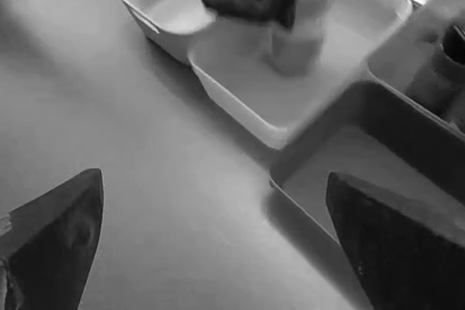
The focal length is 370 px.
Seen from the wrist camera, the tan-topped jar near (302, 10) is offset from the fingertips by 9.0 cm right.
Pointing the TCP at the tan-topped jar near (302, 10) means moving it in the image up.
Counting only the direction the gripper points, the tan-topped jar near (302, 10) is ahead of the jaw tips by 23.3 cm.
